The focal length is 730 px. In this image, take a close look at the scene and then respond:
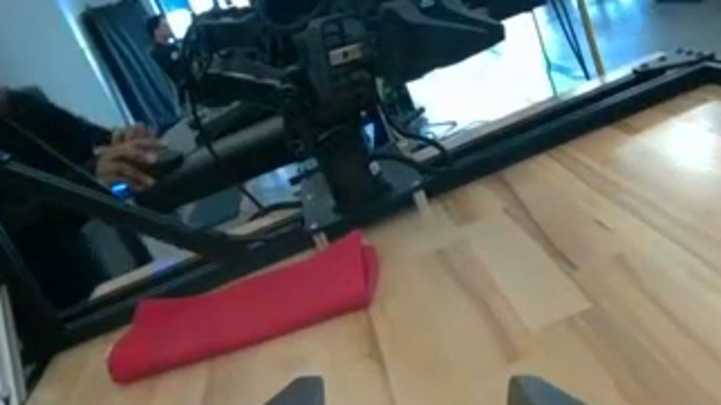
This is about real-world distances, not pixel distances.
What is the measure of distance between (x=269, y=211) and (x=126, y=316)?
9.18 inches

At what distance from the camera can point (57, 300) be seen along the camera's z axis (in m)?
0.796

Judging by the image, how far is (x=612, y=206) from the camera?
56.4cm

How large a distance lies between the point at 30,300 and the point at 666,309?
60.8 centimetres

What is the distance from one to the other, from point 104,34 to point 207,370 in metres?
5.278

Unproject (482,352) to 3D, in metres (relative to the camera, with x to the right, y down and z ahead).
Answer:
(0.076, 0.094, 0.445)

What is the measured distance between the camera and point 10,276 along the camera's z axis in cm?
72.2

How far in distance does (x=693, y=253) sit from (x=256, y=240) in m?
0.438

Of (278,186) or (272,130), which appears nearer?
(278,186)

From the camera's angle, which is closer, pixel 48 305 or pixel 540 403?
pixel 540 403

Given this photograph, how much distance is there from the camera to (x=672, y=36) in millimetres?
4370

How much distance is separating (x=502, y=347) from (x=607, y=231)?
0.145 metres

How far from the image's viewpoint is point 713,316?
0.390 m

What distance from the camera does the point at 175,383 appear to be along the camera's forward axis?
57.0 cm

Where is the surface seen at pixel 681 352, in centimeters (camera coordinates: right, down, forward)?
(16.8, 7.9, 37.1)

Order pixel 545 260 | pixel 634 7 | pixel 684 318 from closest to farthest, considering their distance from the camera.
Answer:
1. pixel 684 318
2. pixel 545 260
3. pixel 634 7

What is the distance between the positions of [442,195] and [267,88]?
0.204 meters

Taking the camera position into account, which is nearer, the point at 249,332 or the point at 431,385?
the point at 431,385

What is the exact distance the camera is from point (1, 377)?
2.171 ft

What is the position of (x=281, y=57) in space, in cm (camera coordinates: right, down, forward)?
(-7.0, -12.6, 65.4)

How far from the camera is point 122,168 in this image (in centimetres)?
112.2

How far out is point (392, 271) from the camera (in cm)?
61.1

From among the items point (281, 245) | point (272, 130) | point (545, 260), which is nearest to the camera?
point (545, 260)
